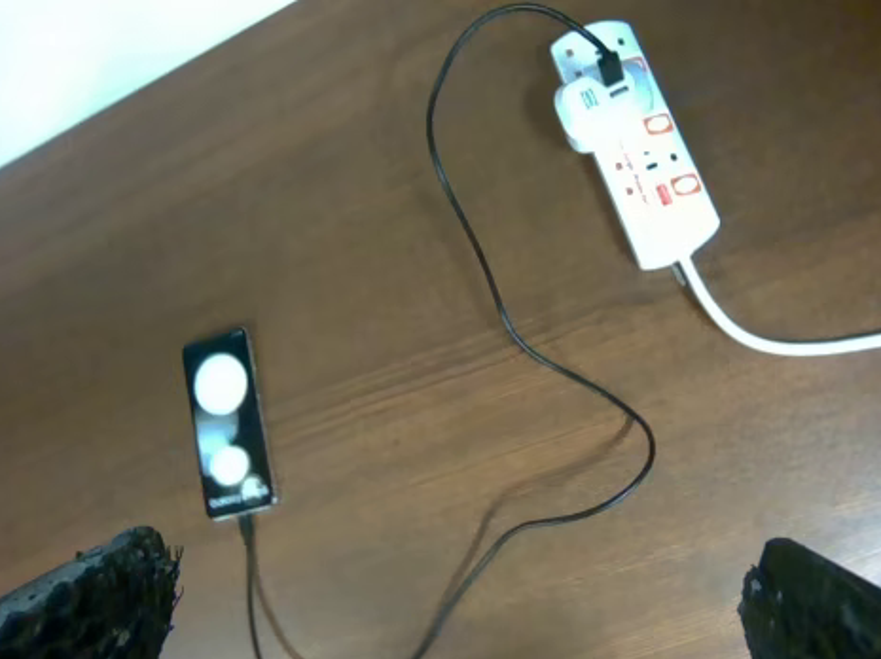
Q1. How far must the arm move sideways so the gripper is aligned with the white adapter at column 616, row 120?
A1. My estimate is 11.0 cm to the right.

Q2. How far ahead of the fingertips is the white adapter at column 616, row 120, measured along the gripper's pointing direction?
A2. About 41.7 cm.

